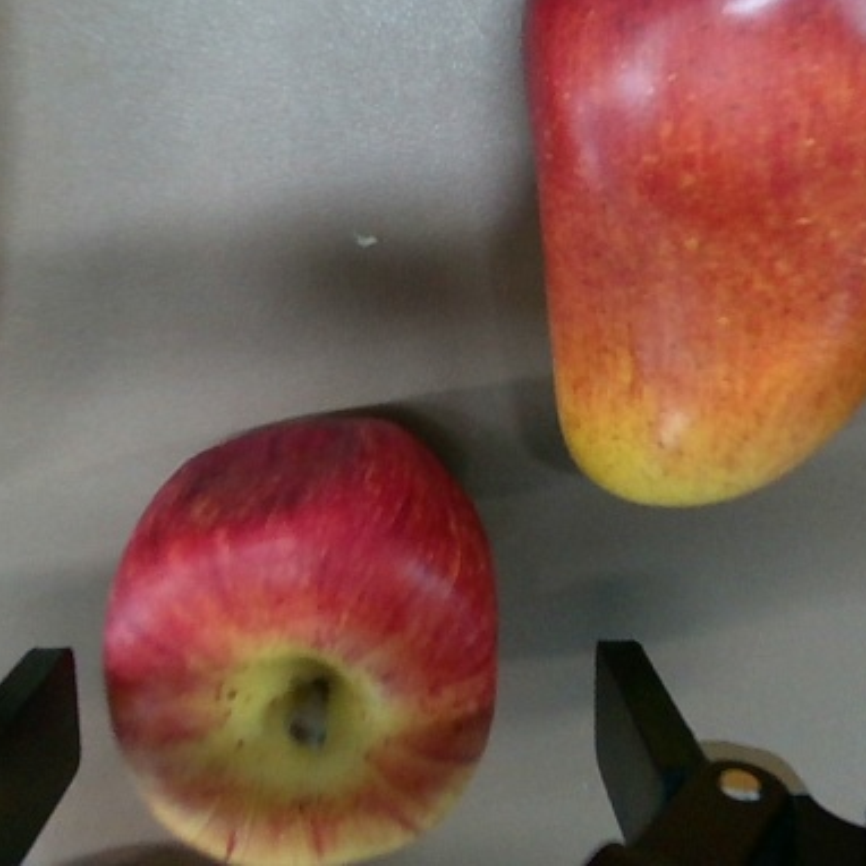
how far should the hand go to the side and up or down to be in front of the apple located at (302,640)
Left 0.4 centimeters and up 2.0 centimeters

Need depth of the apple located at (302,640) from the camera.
12.9 centimeters

